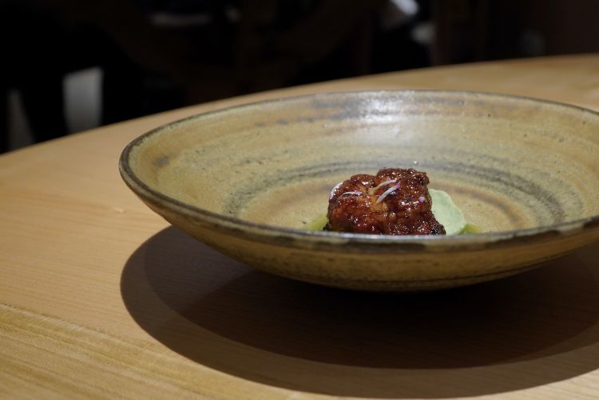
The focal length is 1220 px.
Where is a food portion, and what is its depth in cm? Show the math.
Location: (383, 205)
Endpoints: (329, 205), (460, 213)
Size in pixels = √((460 − 329)² + (213 − 205)²) = 131 px
Real size ≈ 6.2 cm
Depth = focal length × real size ÷ size in pixels = 1220 × 6.2 ÷ 131 = 57.7 cm
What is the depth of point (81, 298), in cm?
58.5
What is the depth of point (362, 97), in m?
0.729
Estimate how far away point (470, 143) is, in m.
0.691
